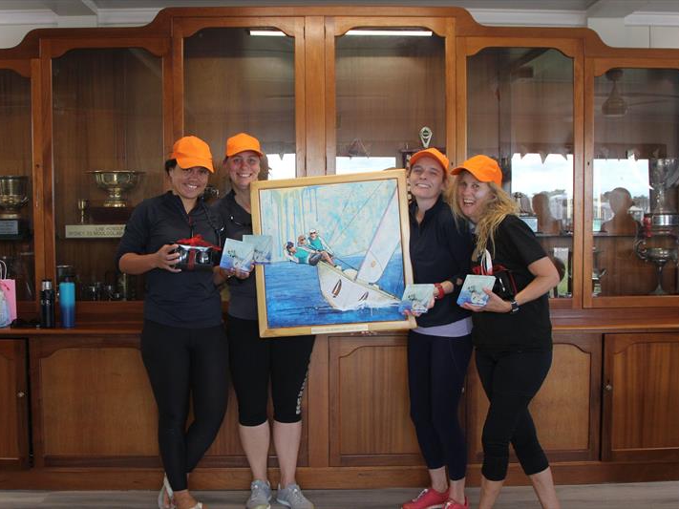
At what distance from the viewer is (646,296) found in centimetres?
340

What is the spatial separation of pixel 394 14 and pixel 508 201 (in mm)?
1310

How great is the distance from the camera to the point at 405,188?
2.60 meters

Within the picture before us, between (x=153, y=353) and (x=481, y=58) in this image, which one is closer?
(x=153, y=353)

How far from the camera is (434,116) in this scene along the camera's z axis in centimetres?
326

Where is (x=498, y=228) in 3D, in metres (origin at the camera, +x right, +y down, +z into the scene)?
(0.59, -0.10, 2.34)

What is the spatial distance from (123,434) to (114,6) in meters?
2.48

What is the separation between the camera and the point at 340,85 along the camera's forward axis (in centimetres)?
317

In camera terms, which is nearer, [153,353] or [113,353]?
[153,353]

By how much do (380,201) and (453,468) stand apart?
1.17 metres

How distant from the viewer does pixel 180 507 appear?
8.73 ft

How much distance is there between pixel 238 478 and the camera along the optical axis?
3008 mm

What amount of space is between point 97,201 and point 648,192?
9.99 feet

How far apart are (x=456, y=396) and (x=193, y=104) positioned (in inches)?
76.9

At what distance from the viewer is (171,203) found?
8.44 feet

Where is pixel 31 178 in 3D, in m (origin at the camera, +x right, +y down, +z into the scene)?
(-1.66, -0.41, 3.31)

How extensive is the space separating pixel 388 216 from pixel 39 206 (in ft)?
6.02

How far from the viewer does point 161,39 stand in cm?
313

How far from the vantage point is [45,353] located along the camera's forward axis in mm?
2954

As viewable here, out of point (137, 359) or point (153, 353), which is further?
point (137, 359)

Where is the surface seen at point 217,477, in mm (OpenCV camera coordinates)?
(-594, 1086, 3004)
